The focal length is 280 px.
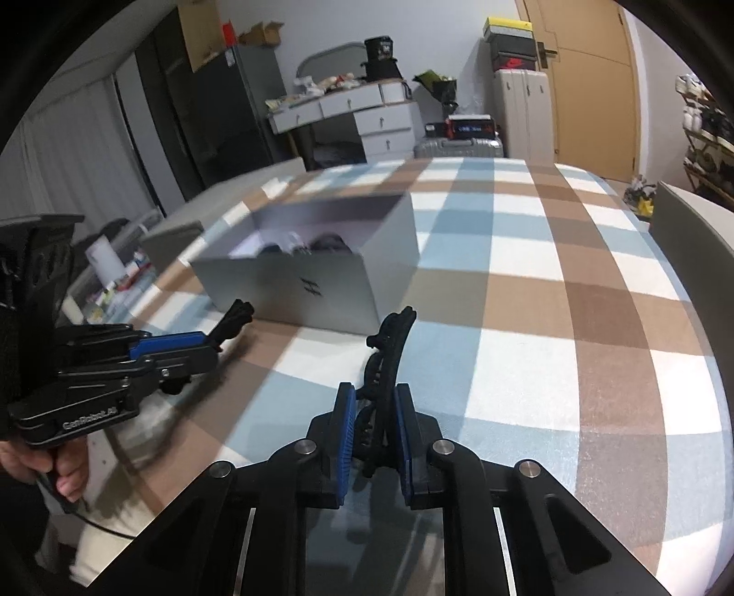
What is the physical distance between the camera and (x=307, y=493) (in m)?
0.06

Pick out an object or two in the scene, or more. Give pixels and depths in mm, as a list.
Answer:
- checked tablecloth (528, 275): 201 mm

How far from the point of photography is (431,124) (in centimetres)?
128.5

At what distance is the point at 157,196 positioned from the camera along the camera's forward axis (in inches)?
87.75

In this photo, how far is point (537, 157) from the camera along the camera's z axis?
3.973 feet

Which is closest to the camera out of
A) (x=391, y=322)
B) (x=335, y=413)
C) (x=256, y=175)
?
(x=335, y=413)

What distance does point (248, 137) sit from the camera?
5.237 ft

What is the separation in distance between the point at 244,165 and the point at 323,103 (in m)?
0.83

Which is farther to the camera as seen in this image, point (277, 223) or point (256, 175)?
point (256, 175)

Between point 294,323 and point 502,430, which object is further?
point 294,323

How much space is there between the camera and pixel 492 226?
0.874 ft

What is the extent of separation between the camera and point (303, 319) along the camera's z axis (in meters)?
0.20

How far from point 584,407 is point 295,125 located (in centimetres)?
203.7

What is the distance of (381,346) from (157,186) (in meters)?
3.42

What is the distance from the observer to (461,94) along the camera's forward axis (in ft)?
4.73

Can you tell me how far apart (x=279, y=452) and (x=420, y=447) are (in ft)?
0.14

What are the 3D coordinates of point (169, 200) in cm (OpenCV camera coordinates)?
(-221.2, -127.4, 226.1)

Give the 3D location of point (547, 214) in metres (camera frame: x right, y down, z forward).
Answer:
(0.199, -0.120, 0.268)
